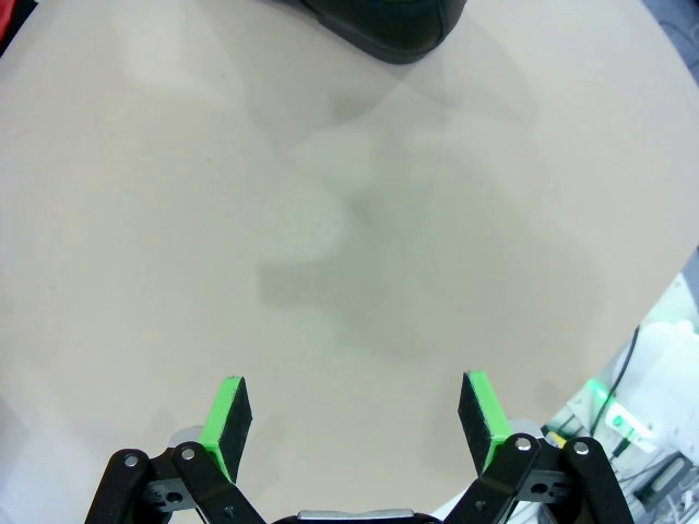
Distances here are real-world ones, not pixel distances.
What's the straight distance from pixel (181, 33) over to pixel (347, 341)?
The distance separating pixel (181, 33) and pixel (347, 341) is roughly 257 millimetres.

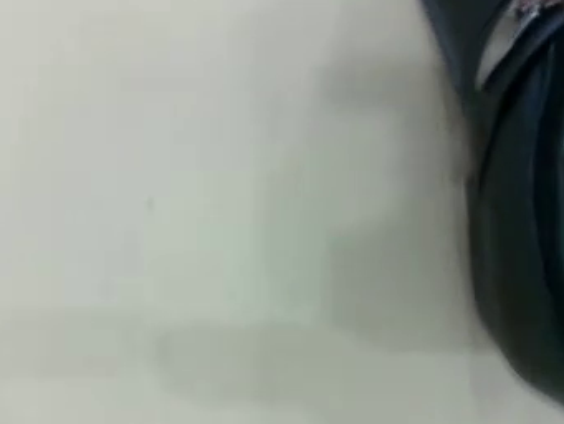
What's the straight distance from pixel (171, 401) over to pixel (5, 264)?
The distance separating pixel (171, 401) and pixel (5, 264) is roughly 90 millimetres.

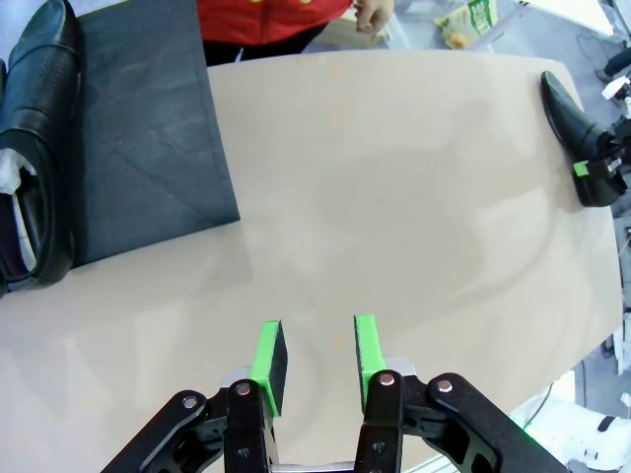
What's the straight distance from pixel (459, 330) over to pixel (316, 141)?
The distance separating pixel (459, 330) and pixel (316, 141) is roughly 320 millimetres.

